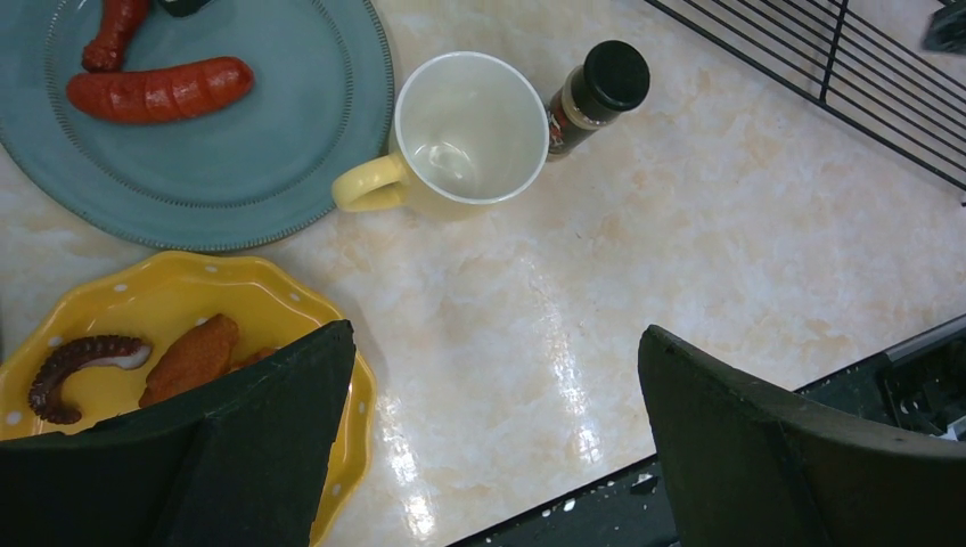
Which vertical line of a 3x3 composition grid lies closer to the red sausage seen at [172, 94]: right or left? Left
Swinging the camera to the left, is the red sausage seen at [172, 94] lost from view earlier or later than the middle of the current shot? Later
